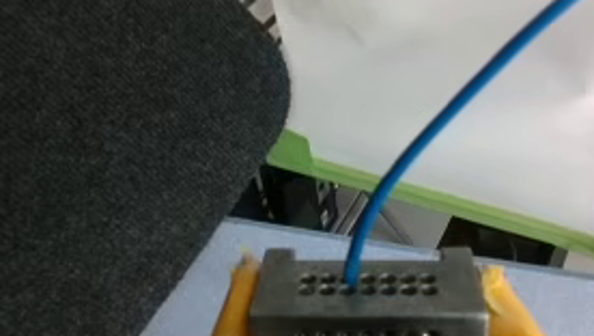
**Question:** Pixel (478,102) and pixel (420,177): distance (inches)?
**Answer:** Roughly 4.1 in in a straight line.

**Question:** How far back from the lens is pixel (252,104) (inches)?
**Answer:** 19.5 in or so.

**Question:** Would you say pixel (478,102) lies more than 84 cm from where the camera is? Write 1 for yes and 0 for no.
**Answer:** 0

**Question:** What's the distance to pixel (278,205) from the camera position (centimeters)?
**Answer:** I'd say 97.1 cm.

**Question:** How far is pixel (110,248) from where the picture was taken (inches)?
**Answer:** Maybe 16.4 in.

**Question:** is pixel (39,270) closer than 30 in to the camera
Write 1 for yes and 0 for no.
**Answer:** 1

